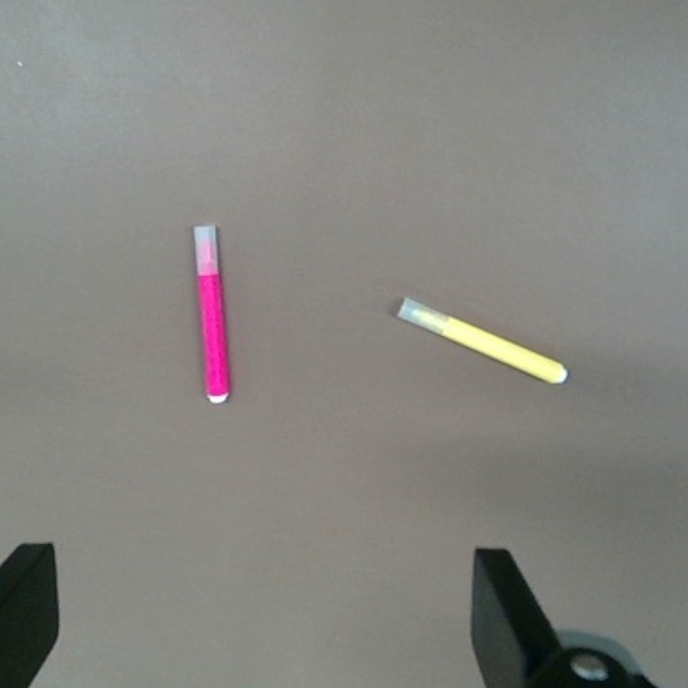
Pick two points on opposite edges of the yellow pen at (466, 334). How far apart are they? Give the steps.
Actual size: about 13.4 cm
Edge pixels: (398, 305), (566, 378)
Apparent size = sqrt((566 - 398)^2 + (378 - 305)^2) = 183 px
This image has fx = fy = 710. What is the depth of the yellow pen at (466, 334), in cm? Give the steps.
Distance from the camera = focal length * actual size / apparent size = 710 * 13.4 / 183 = 52.0 cm
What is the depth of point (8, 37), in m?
0.497
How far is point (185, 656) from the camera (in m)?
0.583
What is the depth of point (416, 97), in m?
0.494
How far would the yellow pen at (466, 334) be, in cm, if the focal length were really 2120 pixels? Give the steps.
Distance from the camera = focal length * actual size / apparent size = 2120 * 13.4 / 183 = 155.2 cm
